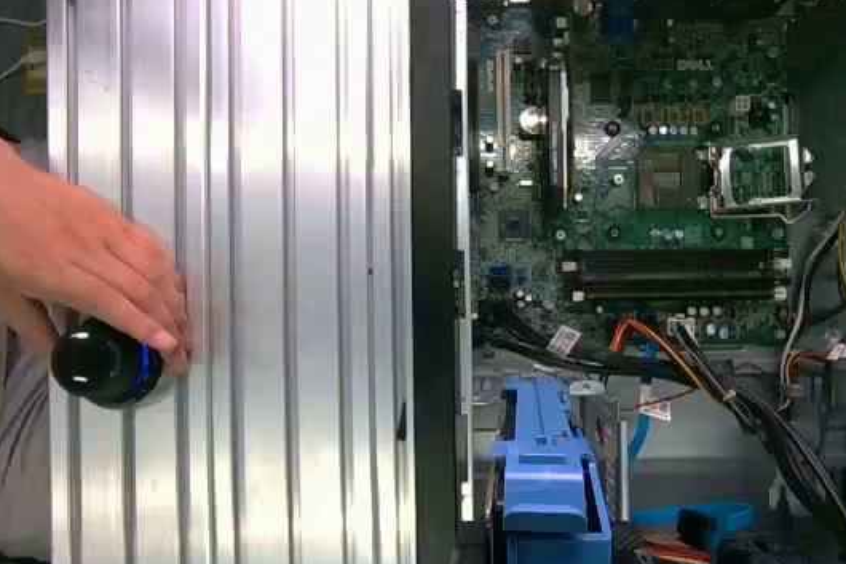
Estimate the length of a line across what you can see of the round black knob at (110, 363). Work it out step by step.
True size ≈ 4.9 cm
Edge pixels: (91, 401), (125, 334)
Apparent size = √((125 - 91)² + (401 - 334)²) = 75 px
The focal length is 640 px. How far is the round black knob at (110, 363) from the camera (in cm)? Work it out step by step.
Depth = focal length · true size / apparent size = 640 · 4.9 / 75 = 41.8 cm
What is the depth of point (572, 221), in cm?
45.2
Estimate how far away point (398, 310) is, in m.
0.471
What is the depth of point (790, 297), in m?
0.457
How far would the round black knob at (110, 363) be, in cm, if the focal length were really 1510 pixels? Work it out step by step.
Depth = focal length · true size / apparent size = 1510 · 4.9 / 75 = 98.7 cm
